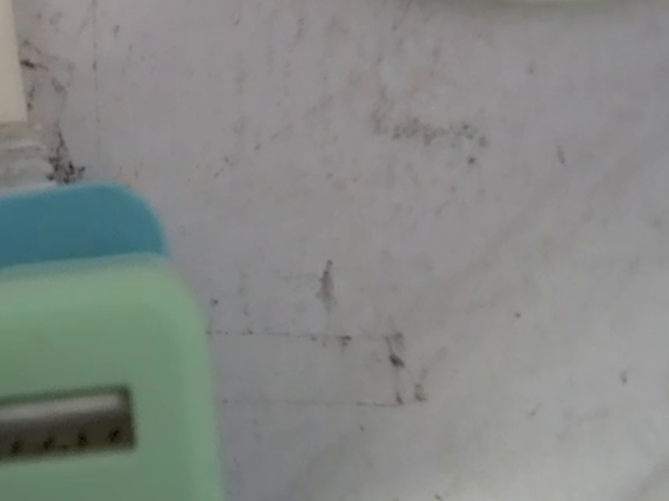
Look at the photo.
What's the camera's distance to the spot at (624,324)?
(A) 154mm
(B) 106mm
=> (A)
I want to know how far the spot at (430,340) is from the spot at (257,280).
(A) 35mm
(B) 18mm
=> (A)
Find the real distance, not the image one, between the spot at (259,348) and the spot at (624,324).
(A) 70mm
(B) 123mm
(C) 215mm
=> (A)
